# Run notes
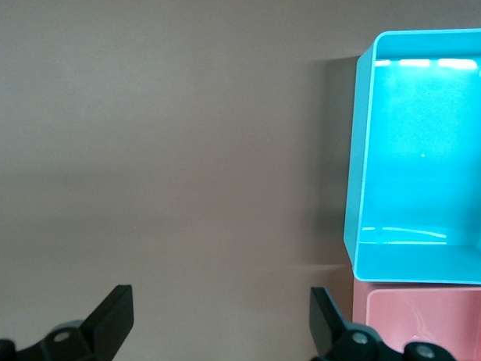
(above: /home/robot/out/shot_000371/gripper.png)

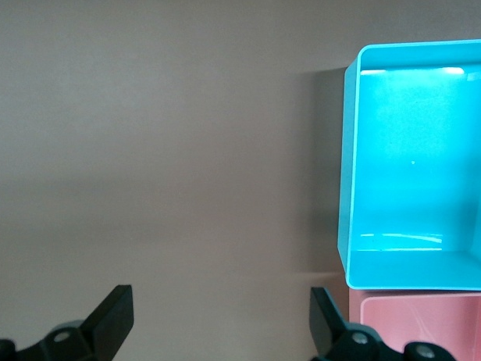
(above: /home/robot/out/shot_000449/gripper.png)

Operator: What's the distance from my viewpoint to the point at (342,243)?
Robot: About 18.1 inches.
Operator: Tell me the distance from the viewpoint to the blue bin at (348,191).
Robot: About 16.3 inches.
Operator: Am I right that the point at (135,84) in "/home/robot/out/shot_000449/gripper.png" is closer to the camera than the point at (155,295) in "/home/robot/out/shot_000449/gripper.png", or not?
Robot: Yep.
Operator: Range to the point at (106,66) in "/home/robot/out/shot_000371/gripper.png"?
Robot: About 18.3 inches.
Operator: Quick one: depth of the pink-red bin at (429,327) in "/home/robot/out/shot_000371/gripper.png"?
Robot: About 20.9 inches.
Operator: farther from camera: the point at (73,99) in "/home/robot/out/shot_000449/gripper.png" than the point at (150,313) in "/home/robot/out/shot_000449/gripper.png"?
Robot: Nope.
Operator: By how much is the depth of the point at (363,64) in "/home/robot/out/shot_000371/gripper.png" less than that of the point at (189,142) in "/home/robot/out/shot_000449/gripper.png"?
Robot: 3.4 inches.
